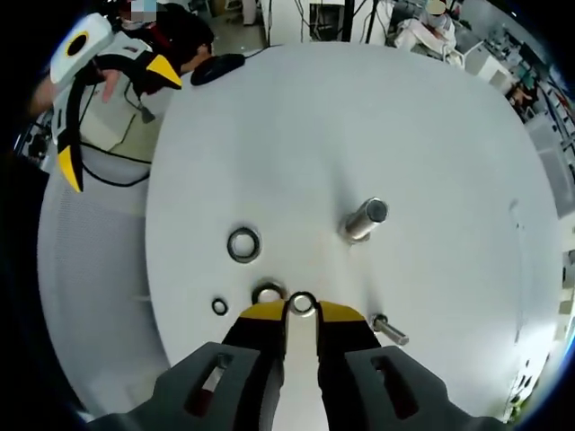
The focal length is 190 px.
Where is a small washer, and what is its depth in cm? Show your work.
Location: (244, 231)
Endpoints: (244, 227), (244, 263)
Size in pixels = 263 - 227 = 36 px
Real size ≈ 3.5 cm
Distance = focal length * real size / size in pixels = 190 * 3.5 / 36 = 18.5 cm
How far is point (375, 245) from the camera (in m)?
0.173
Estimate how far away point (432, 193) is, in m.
0.183
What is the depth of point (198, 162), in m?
0.209
